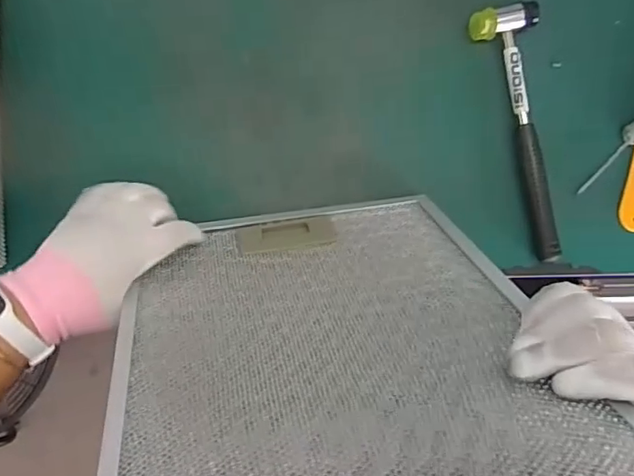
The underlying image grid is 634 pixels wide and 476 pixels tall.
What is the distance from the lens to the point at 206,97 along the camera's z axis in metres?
0.55

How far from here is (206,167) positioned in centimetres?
56.2

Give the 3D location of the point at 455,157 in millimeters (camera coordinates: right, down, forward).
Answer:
(138, -78, 539)

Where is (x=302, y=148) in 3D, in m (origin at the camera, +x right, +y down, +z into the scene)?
(-0.016, -0.093, 0.572)

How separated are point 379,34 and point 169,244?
11.46 inches

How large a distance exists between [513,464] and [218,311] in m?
0.23

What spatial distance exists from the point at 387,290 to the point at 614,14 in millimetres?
389

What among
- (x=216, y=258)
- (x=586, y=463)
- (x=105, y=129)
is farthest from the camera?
(x=105, y=129)

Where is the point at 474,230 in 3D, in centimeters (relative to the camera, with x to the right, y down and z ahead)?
(16.1, -0.5, 54.4)

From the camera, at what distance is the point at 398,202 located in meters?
0.52

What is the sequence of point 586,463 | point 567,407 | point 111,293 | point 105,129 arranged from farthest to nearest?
point 105,129, point 111,293, point 567,407, point 586,463

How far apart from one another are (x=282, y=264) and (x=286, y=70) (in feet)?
0.75

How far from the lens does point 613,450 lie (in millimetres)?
240

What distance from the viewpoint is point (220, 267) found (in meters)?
0.43

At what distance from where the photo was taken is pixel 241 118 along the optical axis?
0.56 m

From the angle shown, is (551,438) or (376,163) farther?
(376,163)

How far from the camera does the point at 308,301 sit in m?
0.39

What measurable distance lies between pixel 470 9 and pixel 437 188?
0.555ft

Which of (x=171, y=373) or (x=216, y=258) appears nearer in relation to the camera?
(x=171, y=373)

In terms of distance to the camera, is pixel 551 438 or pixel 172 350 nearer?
pixel 551 438

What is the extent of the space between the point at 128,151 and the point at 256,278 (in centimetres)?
21.4

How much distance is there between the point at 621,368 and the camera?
0.26 metres

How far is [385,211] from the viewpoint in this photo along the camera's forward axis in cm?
50.0
